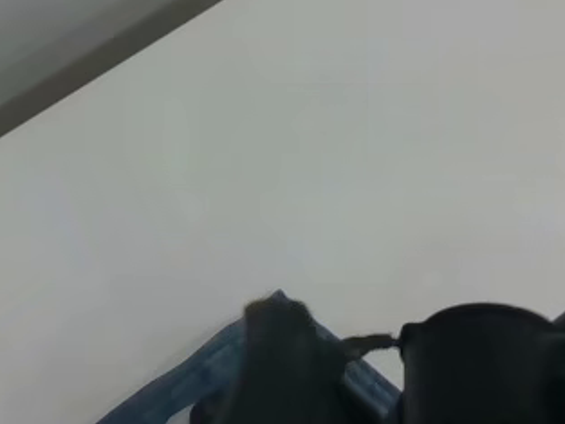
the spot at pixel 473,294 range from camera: 70.9 cm
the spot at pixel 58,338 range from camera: 62.0 cm
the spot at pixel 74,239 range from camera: 65.5 cm
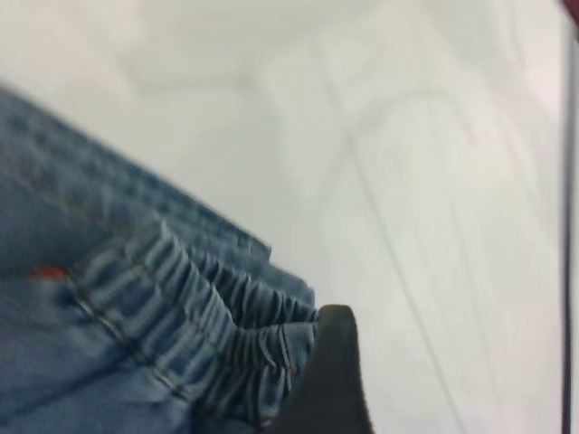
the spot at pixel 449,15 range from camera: 43.1 cm
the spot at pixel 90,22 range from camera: 27.2 cm
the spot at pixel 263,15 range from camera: 33.3 cm
